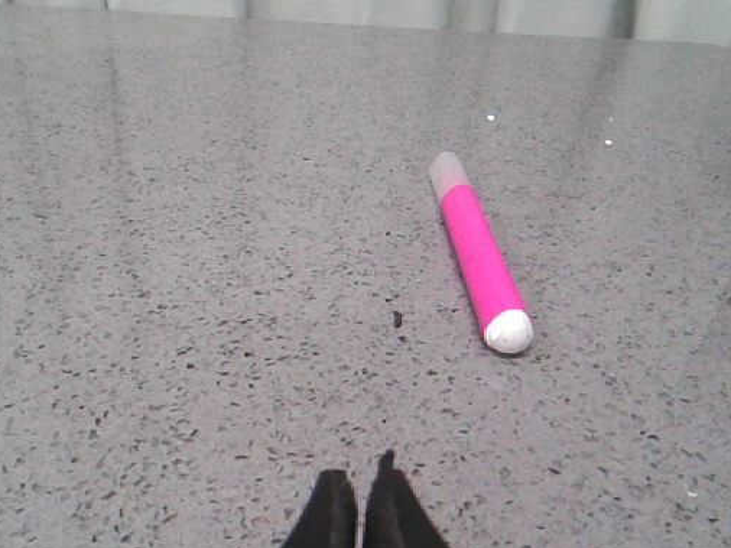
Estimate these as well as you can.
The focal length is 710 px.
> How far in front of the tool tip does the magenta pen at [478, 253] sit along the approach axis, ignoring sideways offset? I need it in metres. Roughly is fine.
Approx. 0.14 metres.
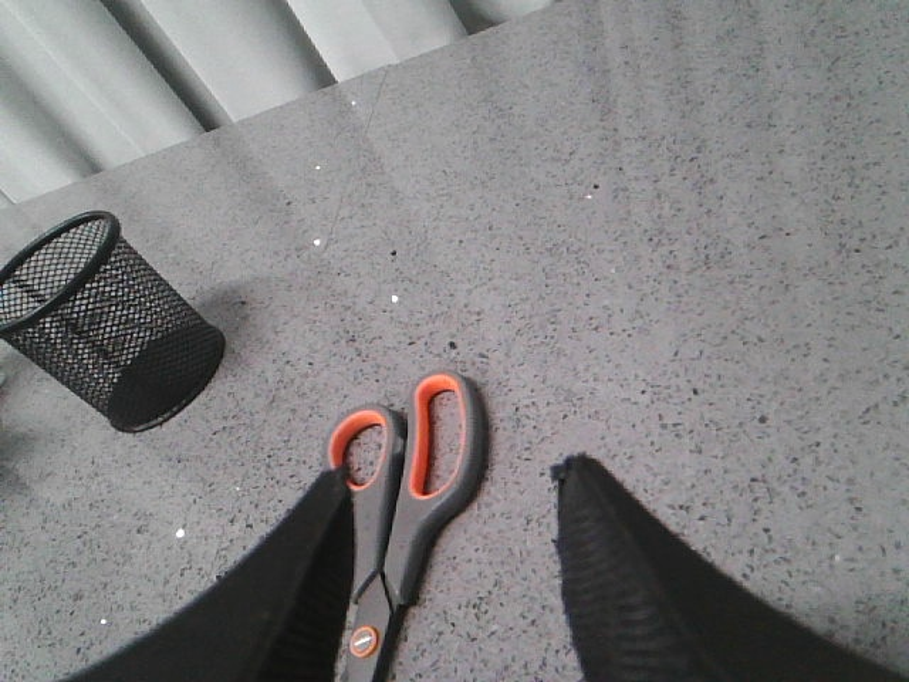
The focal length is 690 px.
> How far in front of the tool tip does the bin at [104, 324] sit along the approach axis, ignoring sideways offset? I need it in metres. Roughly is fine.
Approx. 0.24 metres.
